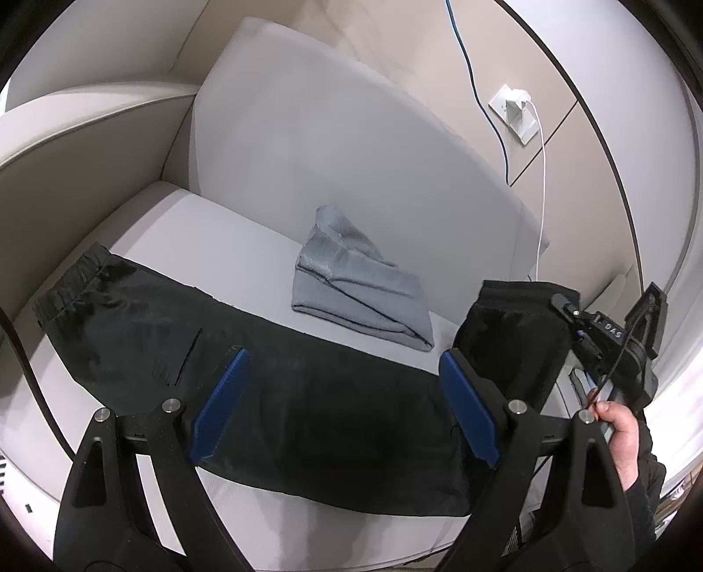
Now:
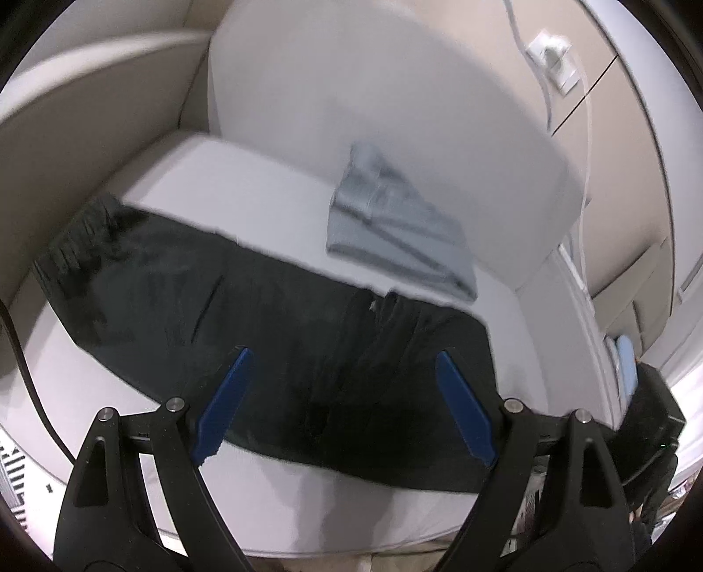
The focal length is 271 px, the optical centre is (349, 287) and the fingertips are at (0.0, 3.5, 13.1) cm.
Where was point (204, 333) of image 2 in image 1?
[187, 377]
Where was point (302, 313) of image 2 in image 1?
[270, 362]
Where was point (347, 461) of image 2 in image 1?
[325, 489]
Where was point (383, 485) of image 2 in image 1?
[357, 511]
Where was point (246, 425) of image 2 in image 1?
[227, 457]
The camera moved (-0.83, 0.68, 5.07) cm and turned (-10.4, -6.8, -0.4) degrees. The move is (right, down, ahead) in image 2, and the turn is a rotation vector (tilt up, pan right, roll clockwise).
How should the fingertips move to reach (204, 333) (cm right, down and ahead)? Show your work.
Same point in image 1: (187, 377)
Lens distortion: too large to triangulate
Depth by eye ≈ 25.7 cm
Right of the camera ≈ -15.4 cm
Down from the camera ≈ 4.9 cm
From the fingertips = (right, down, depth) - fingertips = (-15.4, 4.9, 25.7) - (0.0, 3.5, 13.1) = (-15.4, 1.4, 12.6) cm
Between the fingers? no
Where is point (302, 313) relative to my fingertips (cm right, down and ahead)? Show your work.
Same point in image 1: (270, 362)
Lens distortion: small
Corrected for the turn = (270, 362) rotated by (10.4, 6.8, 0.4) degrees = (306, 309)
Disparity in x = 306 - 302 = 4 px, too small to triangulate
Depth by eye ≈ 33.8 cm
Right of the camera = (x - centre x) * depth / focal length = (302 - 349) * 33.8 / 271 = -5.9 cm
Down from the camera = (y - centre y) * depth / focal length = (313 - 287) * 33.8 / 271 = 3.2 cm
From the fingertips = (right, down, depth) - fingertips = (-5.9, 3.2, 33.8) - (0.0, 3.5, 13.1) = (-5.9, -0.3, 20.7) cm
Between the fingers? no
